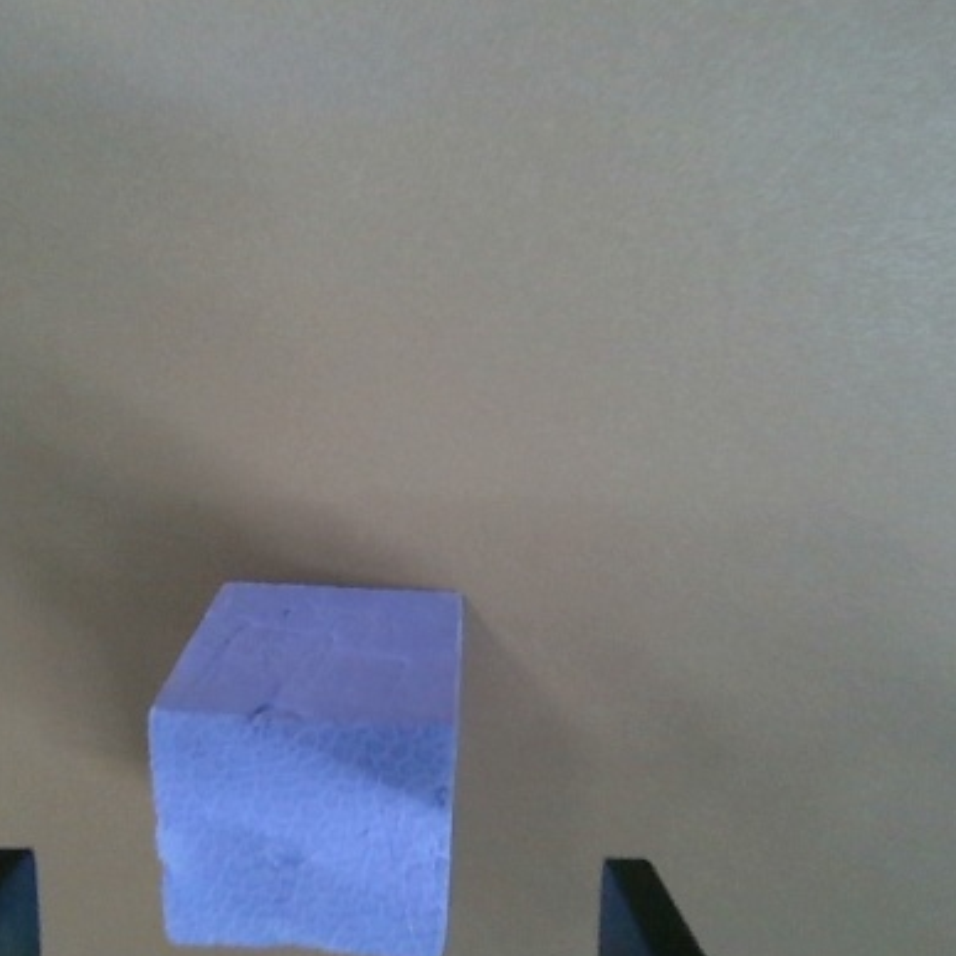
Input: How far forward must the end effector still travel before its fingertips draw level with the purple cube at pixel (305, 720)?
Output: 1.3 cm
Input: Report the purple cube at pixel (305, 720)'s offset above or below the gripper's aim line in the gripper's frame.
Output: up: 2.9 cm
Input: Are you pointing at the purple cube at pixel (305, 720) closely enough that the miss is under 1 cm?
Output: no
